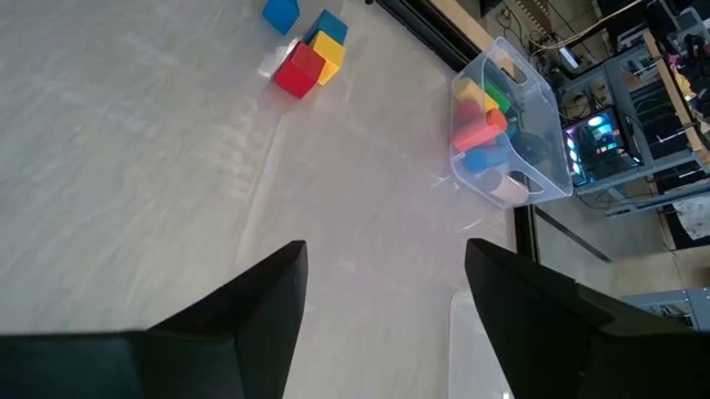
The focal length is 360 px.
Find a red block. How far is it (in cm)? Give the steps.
Pixel: (296, 75)
Edges: (286, 90), (314, 52)
Size in pixels = √((314 − 286)² + (90 − 52)²) = 47 px
True size ≈ 4.0 cm
Depth = focal length × true size ÷ size in pixels = 360 × 4.0 ÷ 47 = 30.6 cm
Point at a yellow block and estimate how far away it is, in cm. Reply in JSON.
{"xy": [324, 44], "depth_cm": 32.4}
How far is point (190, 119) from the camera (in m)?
0.259
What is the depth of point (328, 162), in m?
0.325
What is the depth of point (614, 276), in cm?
290.5
